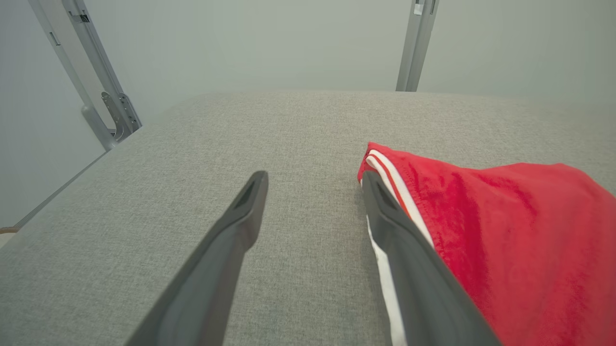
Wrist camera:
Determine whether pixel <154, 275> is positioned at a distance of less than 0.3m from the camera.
Yes
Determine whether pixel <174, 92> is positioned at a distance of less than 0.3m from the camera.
No
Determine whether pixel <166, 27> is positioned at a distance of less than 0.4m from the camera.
No
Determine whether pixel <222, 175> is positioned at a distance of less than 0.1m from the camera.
No
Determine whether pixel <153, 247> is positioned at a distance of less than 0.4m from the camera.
Yes
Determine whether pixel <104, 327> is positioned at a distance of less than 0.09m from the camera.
No
